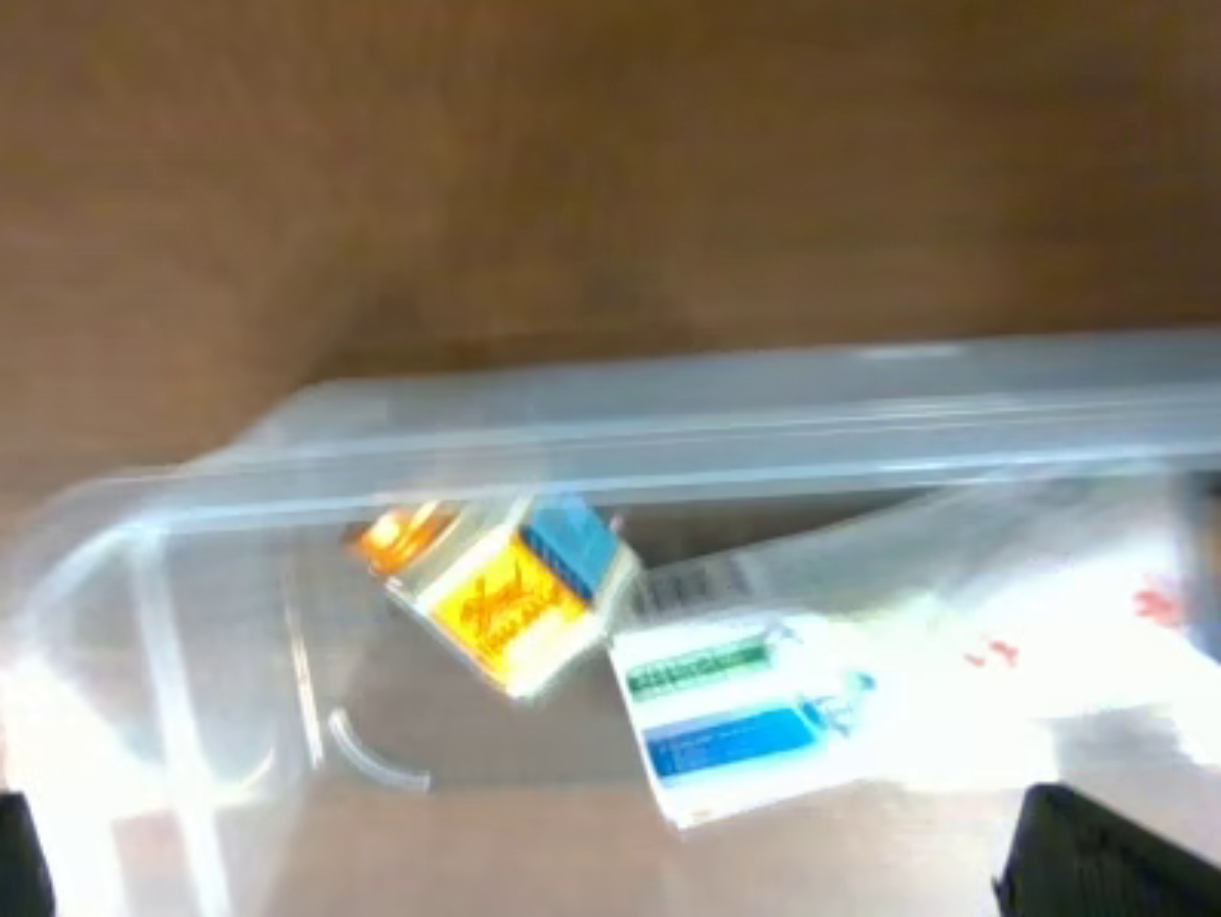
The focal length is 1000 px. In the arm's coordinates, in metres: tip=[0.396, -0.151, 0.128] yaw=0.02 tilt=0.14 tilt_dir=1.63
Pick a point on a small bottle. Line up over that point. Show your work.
Small bottle: at (510, 568)
Spot straight below the gripper: (535, 516)
Gap right in the picture ~ -0.004 m
Gap up in the picture ~ -0.008 m
Picture right, in the arm's axes = (cos(yaw), sin(yaw)) = (cos(0.02), sin(0.02)) = (1.000, 0.020)
Picture up, in the arm's axes = (-sin(yaw), cos(yaw)) = (-0.020, 1.000)
Move = gap right * picture right + gap up * picture up = -0.004 * (1.000, 0.020) + (-0.008) * (-0.020, 1.000) = (-0.004, -0.008) m
New position = tip + move = (0.396, -0.151) + (-0.004, -0.008) = (0.392, -0.159) m
Length of the move = sqrt((-0.004)**2 + (-0.008)**2) = 0.009 m
Lined up already (within 0.02 m)? 0.009 < 0.02, so yes
